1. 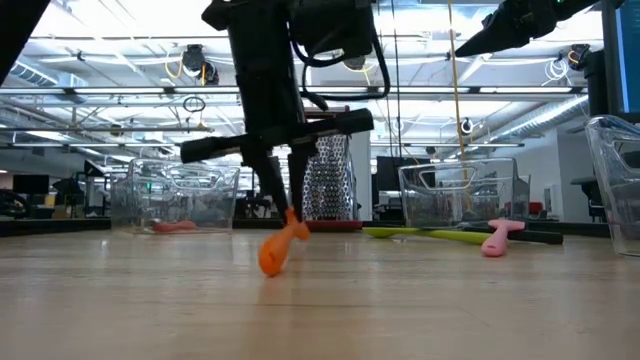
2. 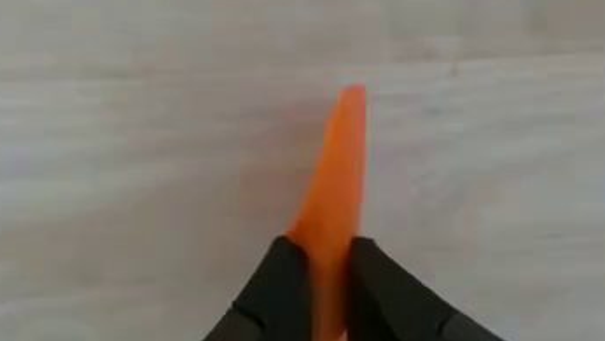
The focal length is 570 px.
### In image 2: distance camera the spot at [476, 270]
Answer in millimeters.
142

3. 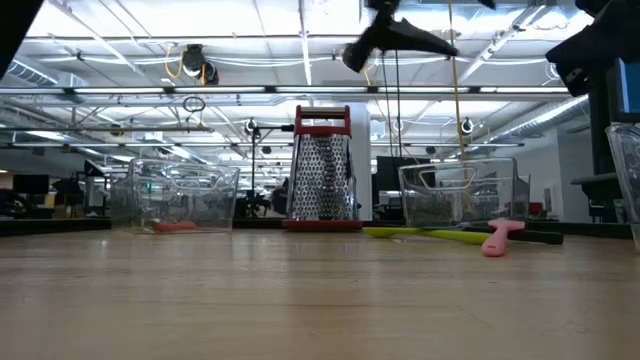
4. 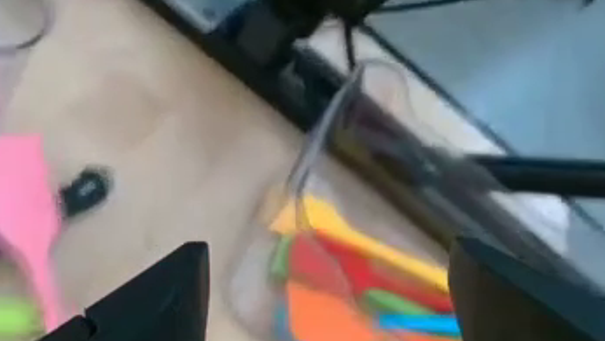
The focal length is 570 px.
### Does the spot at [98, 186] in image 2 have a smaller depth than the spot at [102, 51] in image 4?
Yes.

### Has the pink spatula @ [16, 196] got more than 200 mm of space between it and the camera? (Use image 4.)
Yes.

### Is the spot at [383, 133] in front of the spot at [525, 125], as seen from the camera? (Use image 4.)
Yes.

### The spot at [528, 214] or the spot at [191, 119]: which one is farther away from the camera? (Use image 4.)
spot at [528, 214]

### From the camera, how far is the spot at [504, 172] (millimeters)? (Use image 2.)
141

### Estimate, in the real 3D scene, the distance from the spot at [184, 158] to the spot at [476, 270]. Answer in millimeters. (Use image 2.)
76

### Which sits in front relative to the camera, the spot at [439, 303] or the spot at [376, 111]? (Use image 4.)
spot at [439, 303]

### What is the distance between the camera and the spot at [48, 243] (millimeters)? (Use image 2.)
121

